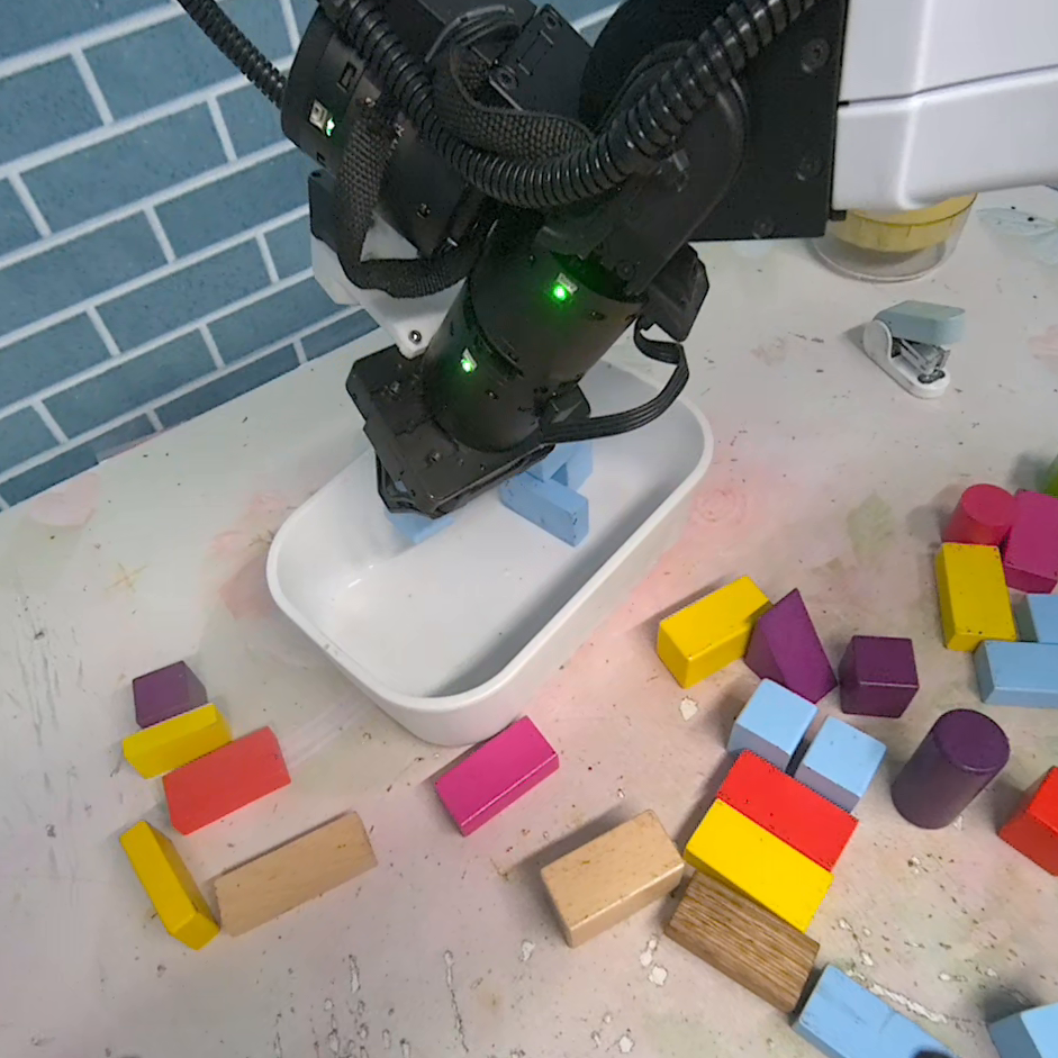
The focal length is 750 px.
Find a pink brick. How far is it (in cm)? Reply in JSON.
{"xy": [515, 759], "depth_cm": 38.0}
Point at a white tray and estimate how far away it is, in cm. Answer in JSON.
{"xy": [448, 623], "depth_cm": 44.3}
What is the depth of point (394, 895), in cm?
36.5
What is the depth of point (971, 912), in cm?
33.9
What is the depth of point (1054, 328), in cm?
53.7
